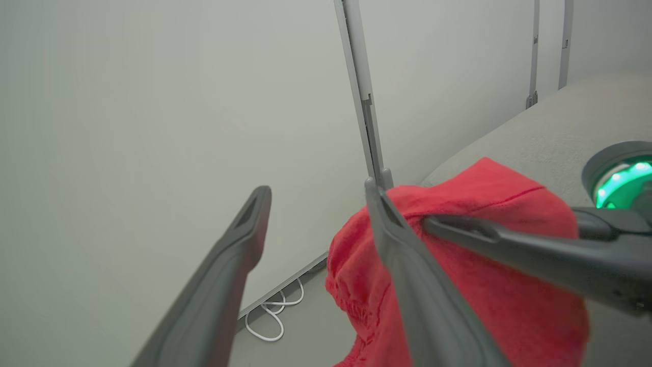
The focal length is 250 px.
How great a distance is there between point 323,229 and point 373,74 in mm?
499

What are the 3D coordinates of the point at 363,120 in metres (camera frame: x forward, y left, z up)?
(0.776, -0.116, 0.174)

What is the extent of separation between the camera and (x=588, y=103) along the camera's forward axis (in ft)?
2.09

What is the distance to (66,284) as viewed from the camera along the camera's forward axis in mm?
465

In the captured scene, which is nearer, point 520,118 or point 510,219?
point 510,219

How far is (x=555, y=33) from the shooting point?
1160 millimetres

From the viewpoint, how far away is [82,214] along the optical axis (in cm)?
45.7

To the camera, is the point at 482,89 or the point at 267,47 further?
the point at 482,89

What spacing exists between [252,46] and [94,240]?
0.52 meters

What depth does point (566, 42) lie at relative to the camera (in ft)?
3.77

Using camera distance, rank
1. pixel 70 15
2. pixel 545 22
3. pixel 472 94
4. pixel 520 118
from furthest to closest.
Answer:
pixel 545 22 > pixel 472 94 > pixel 520 118 > pixel 70 15

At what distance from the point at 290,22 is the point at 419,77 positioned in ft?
1.58

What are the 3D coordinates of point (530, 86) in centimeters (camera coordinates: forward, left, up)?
(130.0, -108.9, 48.1)

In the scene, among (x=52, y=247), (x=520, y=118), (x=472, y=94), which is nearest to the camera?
(x=52, y=247)

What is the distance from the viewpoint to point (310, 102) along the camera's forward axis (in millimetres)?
660

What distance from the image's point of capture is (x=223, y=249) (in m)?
0.07

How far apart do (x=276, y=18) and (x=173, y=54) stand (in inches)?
9.44

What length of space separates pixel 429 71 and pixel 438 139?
271 mm

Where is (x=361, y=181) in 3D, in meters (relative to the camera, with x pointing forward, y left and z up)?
(0.826, -0.115, -0.016)

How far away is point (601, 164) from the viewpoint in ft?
0.44

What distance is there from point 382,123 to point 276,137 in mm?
366

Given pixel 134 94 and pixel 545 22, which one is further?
pixel 545 22

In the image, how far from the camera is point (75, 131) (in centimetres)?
42.5
